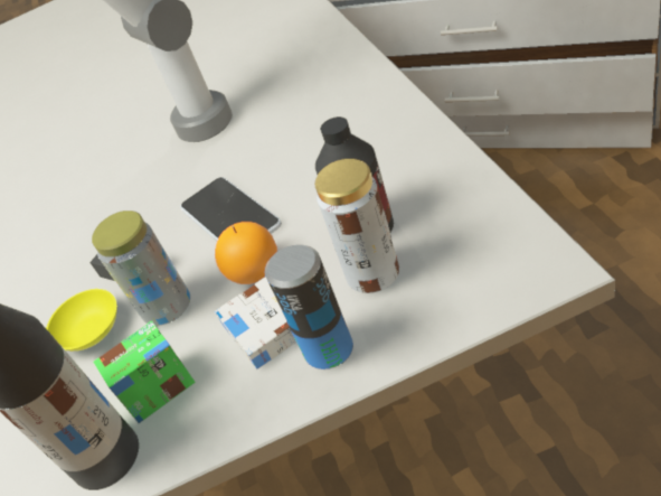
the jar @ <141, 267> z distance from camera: 0.759 m
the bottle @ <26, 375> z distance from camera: 0.571 m
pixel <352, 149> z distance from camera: 0.759 m
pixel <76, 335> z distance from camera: 0.848 m
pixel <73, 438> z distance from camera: 0.630 m
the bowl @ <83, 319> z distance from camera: 0.865 m
